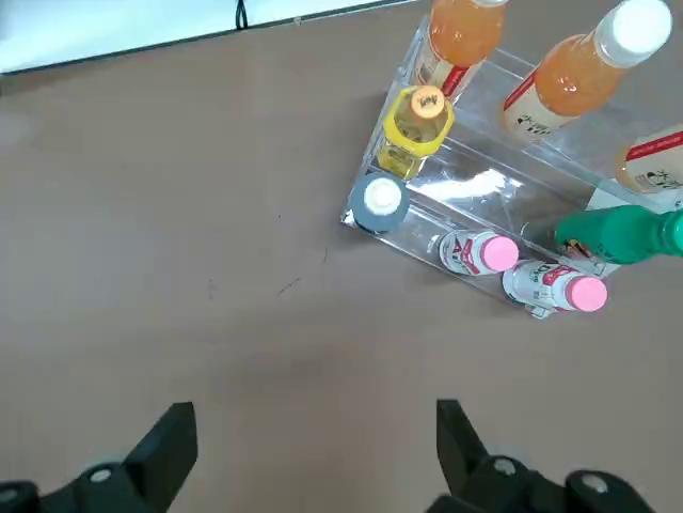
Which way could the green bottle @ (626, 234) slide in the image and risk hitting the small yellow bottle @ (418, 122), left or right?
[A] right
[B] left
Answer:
[B]
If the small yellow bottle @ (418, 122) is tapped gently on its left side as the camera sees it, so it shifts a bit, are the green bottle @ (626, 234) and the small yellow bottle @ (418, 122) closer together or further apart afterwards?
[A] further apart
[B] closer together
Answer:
[B]
